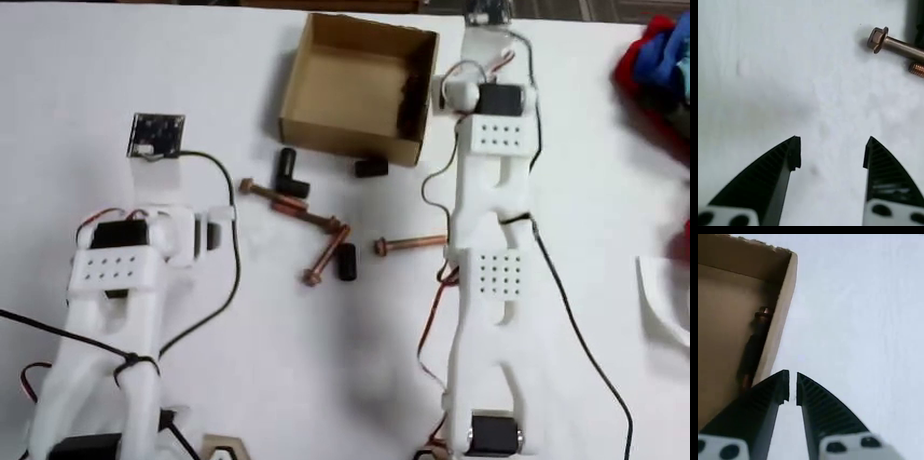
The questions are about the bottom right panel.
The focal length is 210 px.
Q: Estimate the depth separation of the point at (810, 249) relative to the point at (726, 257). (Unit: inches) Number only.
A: 1.1
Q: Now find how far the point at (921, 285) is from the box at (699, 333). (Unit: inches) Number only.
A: 8.6
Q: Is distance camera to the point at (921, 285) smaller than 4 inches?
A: No.
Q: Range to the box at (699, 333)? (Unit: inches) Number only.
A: 7.4
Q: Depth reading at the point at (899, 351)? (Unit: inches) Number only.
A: 7.9
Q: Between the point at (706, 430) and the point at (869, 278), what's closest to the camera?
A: point at (706, 430)
